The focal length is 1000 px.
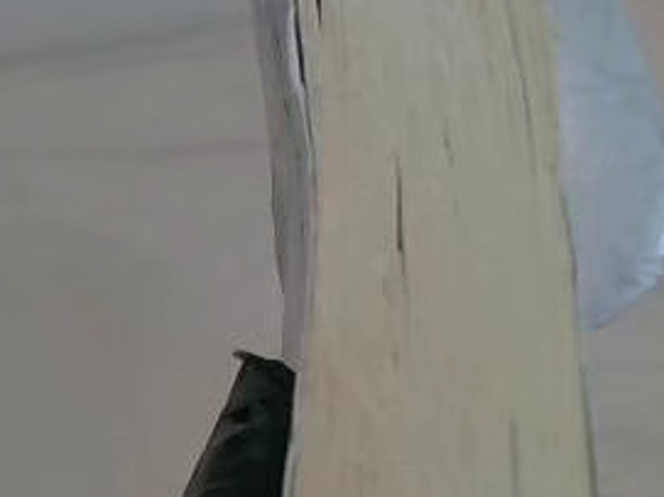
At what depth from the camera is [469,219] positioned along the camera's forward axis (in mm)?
77

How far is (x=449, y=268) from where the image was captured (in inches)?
2.90

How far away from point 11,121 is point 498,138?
790 millimetres

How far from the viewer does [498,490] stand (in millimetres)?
64

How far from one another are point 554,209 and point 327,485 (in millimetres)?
30

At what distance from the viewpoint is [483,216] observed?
77 millimetres

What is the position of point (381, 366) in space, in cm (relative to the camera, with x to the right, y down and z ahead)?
(0.3, 0.8, 6.8)

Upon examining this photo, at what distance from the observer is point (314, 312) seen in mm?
70

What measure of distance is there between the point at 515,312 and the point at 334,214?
0.048 ft

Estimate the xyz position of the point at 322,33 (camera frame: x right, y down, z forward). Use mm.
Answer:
(-1, -18, 87)

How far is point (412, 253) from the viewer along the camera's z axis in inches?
2.90

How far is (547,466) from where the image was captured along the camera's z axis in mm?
65

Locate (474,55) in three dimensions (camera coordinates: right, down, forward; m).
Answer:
(0.012, -0.017, 0.089)

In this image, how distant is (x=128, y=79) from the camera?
0.86 metres

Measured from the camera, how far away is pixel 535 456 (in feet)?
0.21
